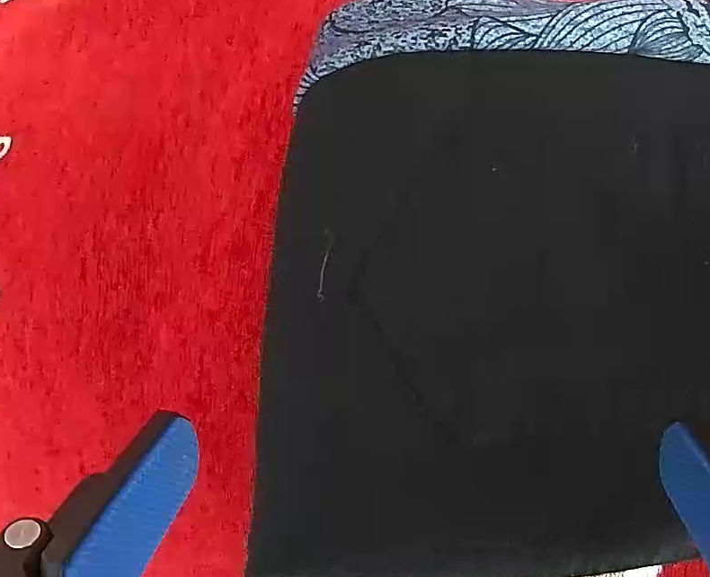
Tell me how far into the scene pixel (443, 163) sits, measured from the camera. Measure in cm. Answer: 15.6
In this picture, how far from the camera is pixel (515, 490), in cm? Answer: 13.4
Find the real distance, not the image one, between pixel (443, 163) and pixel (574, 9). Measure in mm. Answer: 70
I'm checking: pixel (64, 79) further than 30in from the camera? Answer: no
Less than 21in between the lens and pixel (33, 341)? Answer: yes
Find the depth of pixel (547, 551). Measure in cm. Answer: 13.0
